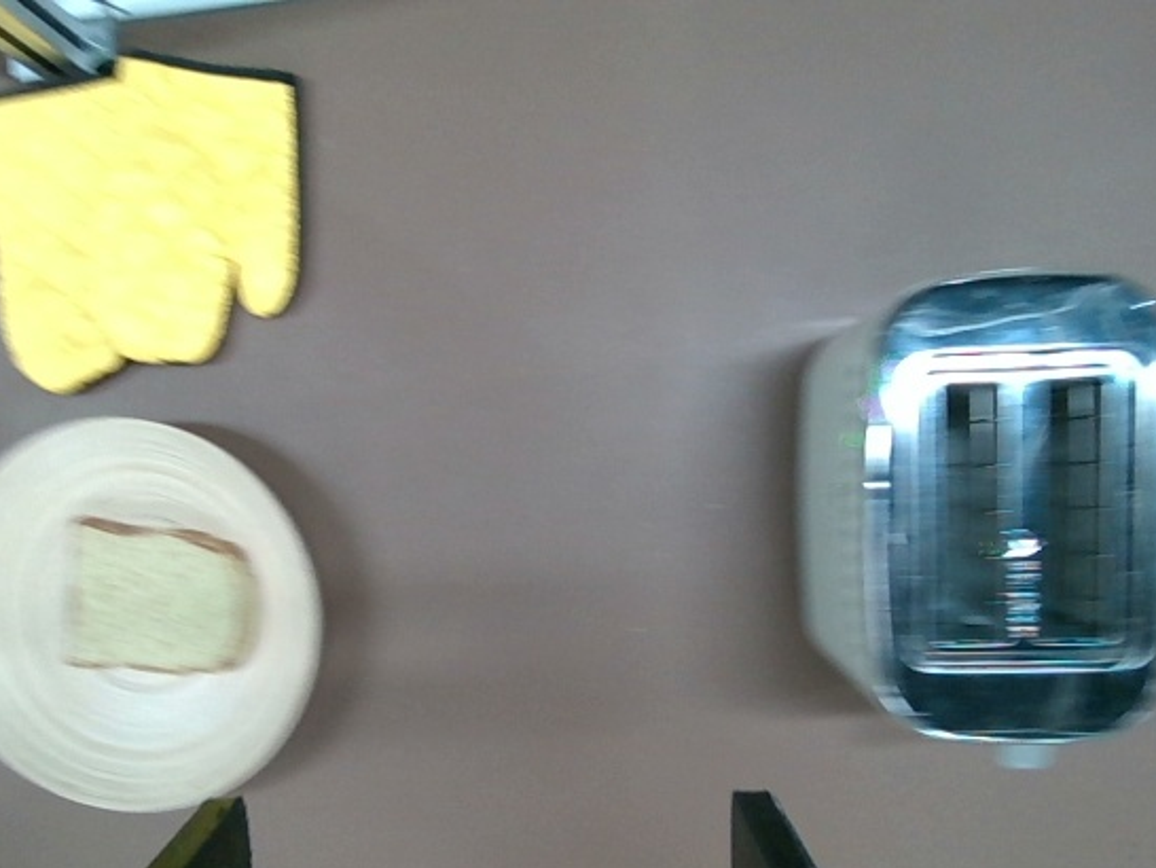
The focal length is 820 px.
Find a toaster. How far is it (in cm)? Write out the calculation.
Pixel: (989, 456)
Opposite edges: (972, 738), (999, 275)
Span in the image = sqrt((999 - 972)**2 + (738 - 275)**2) = 464 px
Physical span ~ 24.2 cm
Distance from the camera = focal length * physical span / span in the image = 820 * 24.2 / 464 = 42.8 cm
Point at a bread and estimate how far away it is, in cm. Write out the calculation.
Pixel: (161, 598)
Opposite edges: (71, 590), (257, 604)
Span in the image = sqrt((257 - 71)**2 + (604 - 590)**2) = 187 px
Physical span ~ 14.9 cm
Distance from the camera = focal length * physical span / span in the image = 820 * 14.9 / 187 = 65.3 cm
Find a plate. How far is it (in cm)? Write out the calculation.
Pixel: (119, 739)
Opposite edges: (127, 420), (127, 809)
Span in the image = 809 - 420 = 389 px
Physical span ~ 30.0 cm
Distance from the camera = focal length * physical span / span in the image = 820 * 30.0 / 389 = 63.2 cm
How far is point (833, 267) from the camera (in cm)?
59.3
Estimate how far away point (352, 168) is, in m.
0.617
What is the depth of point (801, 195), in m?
0.591
